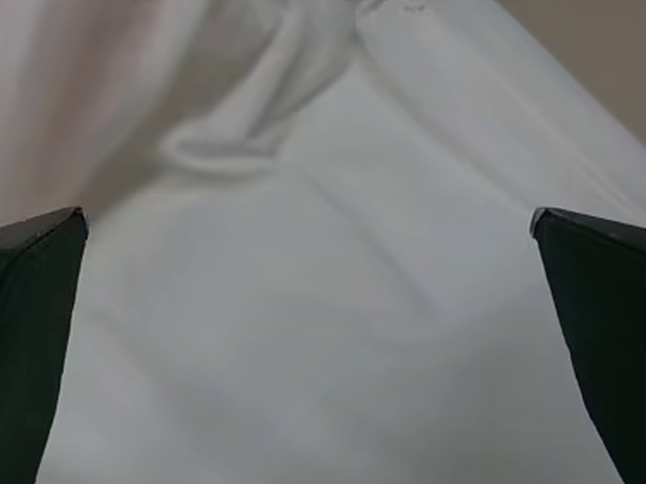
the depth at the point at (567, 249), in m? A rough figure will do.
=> 0.10 metres.
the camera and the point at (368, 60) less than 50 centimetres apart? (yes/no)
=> Yes.
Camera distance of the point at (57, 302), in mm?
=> 85 millimetres.
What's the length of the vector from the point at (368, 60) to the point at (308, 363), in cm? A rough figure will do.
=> 12 centimetres.
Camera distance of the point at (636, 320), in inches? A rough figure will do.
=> 3 inches.
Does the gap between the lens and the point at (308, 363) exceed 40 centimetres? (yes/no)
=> No.
